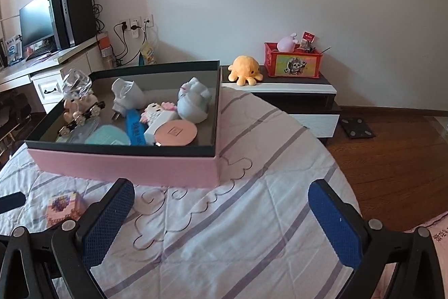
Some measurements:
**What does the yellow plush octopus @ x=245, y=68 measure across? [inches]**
Best guess: 6.1 in.

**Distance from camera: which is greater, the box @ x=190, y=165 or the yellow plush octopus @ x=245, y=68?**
That's the yellow plush octopus.

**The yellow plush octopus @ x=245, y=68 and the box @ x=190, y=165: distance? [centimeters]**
That's roughly 95.6 cm.

